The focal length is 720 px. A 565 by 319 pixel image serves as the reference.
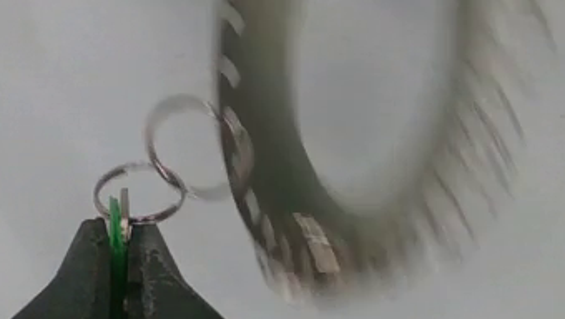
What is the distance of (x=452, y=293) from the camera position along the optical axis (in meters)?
0.425

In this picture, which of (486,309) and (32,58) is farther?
(32,58)

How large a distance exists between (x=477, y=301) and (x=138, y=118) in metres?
0.245

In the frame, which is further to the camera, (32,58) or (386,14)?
(32,58)

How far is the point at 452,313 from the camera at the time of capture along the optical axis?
0.427 m

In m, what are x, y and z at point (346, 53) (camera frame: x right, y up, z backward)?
(0.034, 0.061, -0.425)

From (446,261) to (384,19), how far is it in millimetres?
138

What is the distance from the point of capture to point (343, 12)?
0.421 m

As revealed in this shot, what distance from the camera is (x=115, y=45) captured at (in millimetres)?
499

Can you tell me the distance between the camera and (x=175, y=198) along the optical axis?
0.500m

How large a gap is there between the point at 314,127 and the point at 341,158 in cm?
2.4

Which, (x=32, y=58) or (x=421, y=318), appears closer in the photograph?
(x=421, y=318)

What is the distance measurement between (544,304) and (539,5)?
0.152 metres

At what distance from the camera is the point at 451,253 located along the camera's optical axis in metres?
0.420

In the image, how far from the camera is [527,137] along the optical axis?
15.40 inches

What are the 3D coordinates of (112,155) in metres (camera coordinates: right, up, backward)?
(-0.127, 0.003, -0.520)

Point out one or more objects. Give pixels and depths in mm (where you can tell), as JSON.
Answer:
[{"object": "keyring", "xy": [263, 191]}, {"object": "key", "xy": [117, 314], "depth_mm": 91}]

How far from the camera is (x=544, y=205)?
0.394 meters
